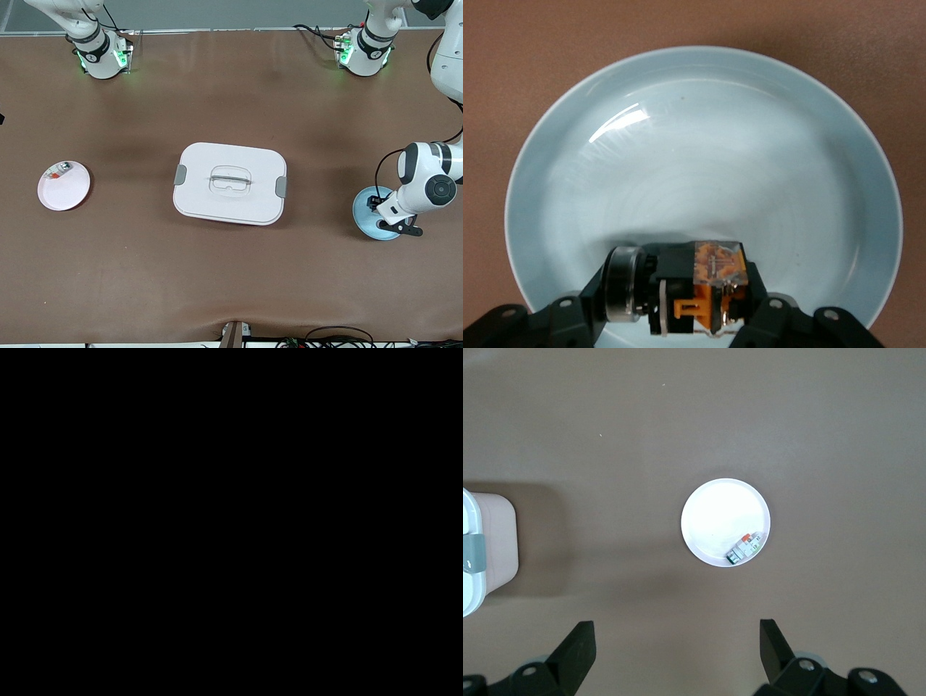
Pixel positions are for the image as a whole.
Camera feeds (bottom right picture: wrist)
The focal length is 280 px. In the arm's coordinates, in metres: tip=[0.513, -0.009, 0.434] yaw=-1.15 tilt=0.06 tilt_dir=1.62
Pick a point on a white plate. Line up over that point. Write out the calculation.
White plate: pixel (712, 511)
Spot straight below the gripper: (700, 531)
Offset right in the picture: about 0.026 m
Offset up in the picture: about 0.043 m
Picture right, in the arm's axes = (cos(yaw), sin(yaw)) = (cos(-1.15), sin(-1.15)) = (0.408, -0.913)
Picture up, in the arm's axes = (-sin(yaw), cos(yaw)) = (0.913, 0.408)
Move = offset right * picture right + offset up * picture up = 0.026 * (0.408, -0.913) + 0.043 * (0.913, 0.408) = (0.050, -0.006) m
New position = tip + move = (0.513, -0.009) + (0.050, -0.006) = (0.563, -0.015) m
Distance to move = sqrt(0.050^2 + (-0.006)^2) = 0.050 m
Lined up before the move (within 0.02 m)? 0.050 >= 0.02, so no
